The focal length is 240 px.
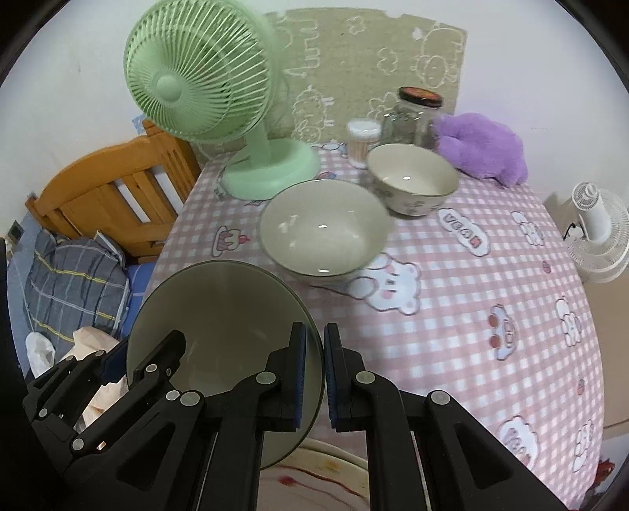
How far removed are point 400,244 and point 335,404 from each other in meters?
0.251

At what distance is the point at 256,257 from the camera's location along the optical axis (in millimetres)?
293

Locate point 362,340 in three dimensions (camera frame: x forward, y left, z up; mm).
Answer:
(228, -49, -70)

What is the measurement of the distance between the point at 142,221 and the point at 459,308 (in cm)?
83.0

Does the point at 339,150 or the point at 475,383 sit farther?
the point at 339,150

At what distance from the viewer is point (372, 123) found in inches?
12.87

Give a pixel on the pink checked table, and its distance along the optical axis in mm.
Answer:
(451, 314), 231 mm

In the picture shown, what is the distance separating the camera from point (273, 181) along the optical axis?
34.5 centimetres

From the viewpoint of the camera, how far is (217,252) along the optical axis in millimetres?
303

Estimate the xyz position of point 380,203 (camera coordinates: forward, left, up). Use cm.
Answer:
(22.9, -6.8, 6.6)

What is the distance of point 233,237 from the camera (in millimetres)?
314

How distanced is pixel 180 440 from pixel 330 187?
0.257 m

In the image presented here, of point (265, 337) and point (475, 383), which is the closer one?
point (265, 337)

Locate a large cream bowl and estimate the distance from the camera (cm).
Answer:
[318,232], 27.0 cm

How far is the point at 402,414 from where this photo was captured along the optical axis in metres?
0.058

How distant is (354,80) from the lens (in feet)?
1.067

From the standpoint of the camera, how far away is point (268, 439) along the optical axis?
103 millimetres

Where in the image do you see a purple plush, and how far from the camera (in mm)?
(479, 149), 317 mm

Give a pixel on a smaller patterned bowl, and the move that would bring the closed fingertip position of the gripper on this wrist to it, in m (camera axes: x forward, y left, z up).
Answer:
[411,177], offset (0.179, -0.140, 0.169)

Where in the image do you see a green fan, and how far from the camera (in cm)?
(196, 79), 15.7 cm

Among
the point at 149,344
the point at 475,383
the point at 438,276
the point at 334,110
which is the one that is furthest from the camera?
the point at 334,110

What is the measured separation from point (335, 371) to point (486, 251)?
0.305 metres

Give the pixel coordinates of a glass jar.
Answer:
(413, 114)
